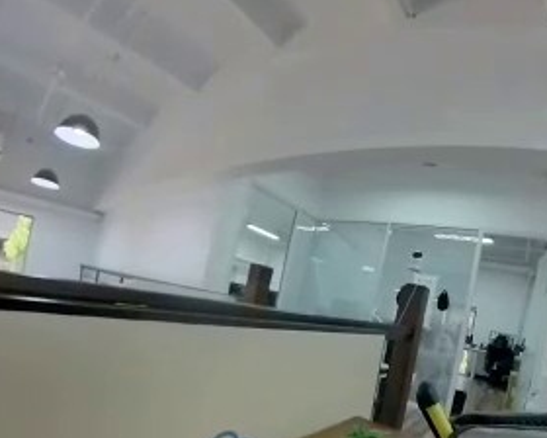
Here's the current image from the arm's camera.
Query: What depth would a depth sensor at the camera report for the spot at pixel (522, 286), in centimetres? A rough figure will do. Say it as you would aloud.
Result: Two hundred ninety-five centimetres.
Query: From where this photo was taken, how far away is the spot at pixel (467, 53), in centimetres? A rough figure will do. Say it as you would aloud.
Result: One hundred eighty-four centimetres.
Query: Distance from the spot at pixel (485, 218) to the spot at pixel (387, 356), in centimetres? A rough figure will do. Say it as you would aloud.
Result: Two hundred fifty-three centimetres.
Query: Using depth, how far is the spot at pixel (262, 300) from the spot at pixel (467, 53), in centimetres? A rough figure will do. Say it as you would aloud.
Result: Two hundred forty-four centimetres.
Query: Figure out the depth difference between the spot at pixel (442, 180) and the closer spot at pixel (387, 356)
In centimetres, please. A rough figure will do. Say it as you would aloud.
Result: Two hundred four centimetres.
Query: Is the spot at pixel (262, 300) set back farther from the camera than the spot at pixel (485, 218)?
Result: No.
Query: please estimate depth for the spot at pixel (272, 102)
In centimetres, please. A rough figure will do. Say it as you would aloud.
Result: Three hundred five centimetres.
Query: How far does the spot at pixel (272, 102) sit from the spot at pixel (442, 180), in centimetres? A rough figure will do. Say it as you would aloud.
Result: Two hundred thirteen centimetres.
